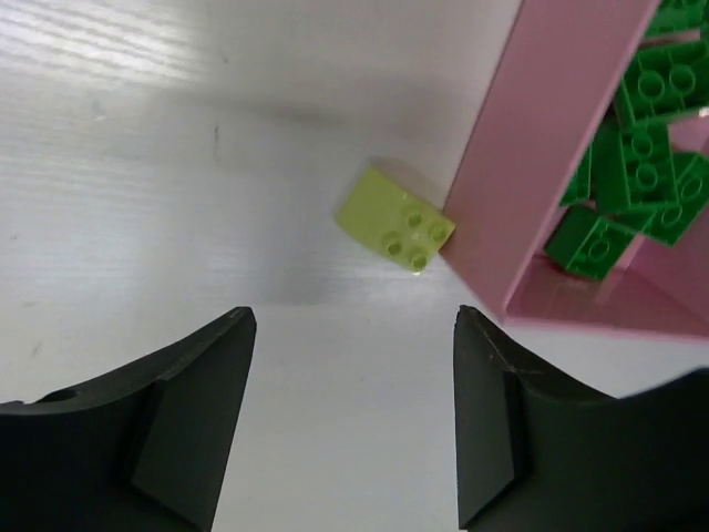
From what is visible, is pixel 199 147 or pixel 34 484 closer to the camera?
pixel 34 484

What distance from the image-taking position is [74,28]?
0.15 m

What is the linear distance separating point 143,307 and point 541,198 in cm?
18.3

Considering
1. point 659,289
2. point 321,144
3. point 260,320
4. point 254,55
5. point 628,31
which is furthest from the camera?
point 659,289

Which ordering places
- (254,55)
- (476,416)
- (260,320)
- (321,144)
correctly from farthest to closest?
(260,320), (321,144), (254,55), (476,416)

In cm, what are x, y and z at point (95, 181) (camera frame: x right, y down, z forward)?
(-10.6, -3.7, 17.7)

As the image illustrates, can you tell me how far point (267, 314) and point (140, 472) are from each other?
0.15 metres

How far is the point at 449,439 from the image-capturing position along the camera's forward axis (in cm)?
32.1

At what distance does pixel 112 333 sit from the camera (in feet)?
0.69

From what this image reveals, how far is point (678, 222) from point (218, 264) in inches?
9.81

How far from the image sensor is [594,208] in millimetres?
237

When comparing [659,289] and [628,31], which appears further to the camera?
[659,289]

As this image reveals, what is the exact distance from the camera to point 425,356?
27.4cm

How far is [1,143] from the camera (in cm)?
16.3

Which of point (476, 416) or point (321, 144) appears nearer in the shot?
point (476, 416)

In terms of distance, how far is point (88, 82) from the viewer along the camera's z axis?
6.34 inches

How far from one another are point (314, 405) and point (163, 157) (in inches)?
6.56

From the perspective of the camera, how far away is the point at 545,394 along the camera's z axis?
76mm

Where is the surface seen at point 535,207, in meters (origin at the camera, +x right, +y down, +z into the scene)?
(0.067, -0.023, 0.160)

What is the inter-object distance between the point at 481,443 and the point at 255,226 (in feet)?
0.47

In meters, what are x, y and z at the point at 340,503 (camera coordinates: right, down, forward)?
(-0.010, 0.175, 0.324)

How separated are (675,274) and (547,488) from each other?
0.806 ft

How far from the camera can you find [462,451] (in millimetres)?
115
